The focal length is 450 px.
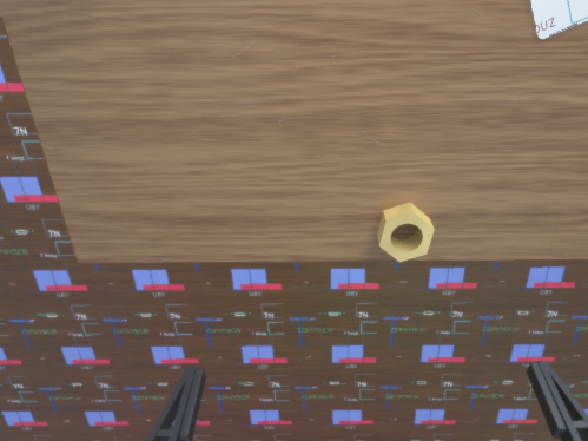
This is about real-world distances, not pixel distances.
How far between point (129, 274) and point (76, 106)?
111.0 cm

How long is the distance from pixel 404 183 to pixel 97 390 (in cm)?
155.4

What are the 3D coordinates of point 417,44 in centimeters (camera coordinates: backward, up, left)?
(-25.0, 10.0, -7.1)

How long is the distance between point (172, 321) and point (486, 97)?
127.8cm

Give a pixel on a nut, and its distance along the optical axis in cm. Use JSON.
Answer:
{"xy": [408, 244], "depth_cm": 29.8}

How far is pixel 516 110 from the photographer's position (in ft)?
0.855

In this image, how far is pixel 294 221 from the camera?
0.306 meters

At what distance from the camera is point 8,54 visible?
1081 mm

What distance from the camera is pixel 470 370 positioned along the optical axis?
138.4 cm

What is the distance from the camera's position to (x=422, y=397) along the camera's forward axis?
1.451 m

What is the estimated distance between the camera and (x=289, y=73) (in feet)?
0.868

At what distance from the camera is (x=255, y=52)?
26.1 centimetres

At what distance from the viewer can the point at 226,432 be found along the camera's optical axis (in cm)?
158.7

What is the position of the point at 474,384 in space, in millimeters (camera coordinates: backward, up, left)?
(-1409, -535, -589)
